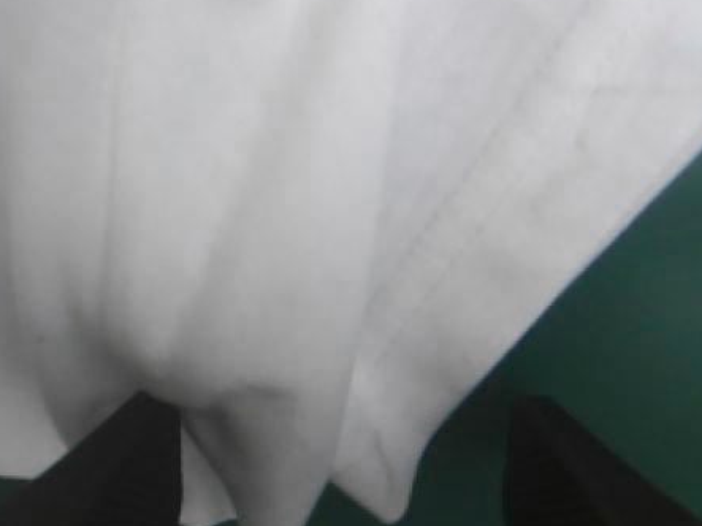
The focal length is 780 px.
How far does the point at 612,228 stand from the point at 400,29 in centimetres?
4.2

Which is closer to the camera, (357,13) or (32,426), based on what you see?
(357,13)

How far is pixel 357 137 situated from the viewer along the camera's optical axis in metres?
0.10

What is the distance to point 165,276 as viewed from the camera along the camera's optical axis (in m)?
0.11

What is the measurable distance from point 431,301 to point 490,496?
0.04 metres

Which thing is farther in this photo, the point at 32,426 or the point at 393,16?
the point at 32,426

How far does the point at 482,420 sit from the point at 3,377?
0.08 m

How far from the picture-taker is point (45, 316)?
0.12 m

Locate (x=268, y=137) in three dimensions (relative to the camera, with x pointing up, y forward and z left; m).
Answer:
(0.017, 0.104, 0.011)

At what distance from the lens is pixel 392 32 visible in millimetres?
100

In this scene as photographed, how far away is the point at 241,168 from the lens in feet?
0.35

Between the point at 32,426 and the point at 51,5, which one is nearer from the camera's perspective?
the point at 51,5

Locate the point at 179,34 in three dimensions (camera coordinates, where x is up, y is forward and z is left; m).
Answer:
(0.031, 0.103, 0.023)

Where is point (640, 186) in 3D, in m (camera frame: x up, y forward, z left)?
(0.011, 0.110, -0.040)

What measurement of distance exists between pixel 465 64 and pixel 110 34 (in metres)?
0.05

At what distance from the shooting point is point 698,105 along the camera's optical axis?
0.10 metres

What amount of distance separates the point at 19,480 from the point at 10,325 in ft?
0.12

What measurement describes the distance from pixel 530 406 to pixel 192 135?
0.06m

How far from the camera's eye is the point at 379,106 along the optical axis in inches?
4.06

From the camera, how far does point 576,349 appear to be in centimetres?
12.2

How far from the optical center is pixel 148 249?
0.11 meters
